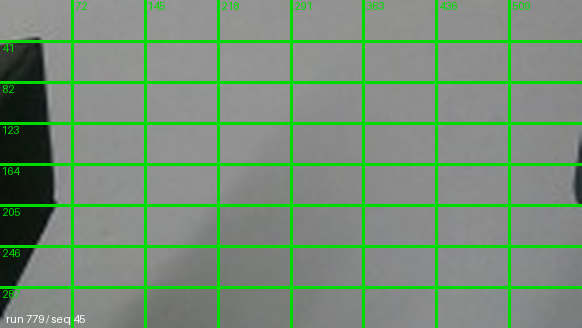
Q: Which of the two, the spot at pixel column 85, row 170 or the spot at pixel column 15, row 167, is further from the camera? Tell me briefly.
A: The spot at pixel column 85, row 170, it's more distant.
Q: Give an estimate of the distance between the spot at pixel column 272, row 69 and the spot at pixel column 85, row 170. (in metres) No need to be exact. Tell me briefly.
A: My estimate is 0.05 m.
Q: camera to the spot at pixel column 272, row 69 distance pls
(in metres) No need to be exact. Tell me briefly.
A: Its depth is about 0.18 m.
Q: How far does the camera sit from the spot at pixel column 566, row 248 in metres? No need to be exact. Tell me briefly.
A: It's roughly 0.17 m from the lens.
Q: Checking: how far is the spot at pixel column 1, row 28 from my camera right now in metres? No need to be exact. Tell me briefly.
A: Roughly 0.17 m.
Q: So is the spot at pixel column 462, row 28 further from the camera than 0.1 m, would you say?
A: Yes
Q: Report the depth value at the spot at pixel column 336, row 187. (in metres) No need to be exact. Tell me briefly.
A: Close to 0.17 m.
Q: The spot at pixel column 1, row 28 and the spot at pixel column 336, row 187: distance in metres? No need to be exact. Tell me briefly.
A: Looks like 0.09 m.
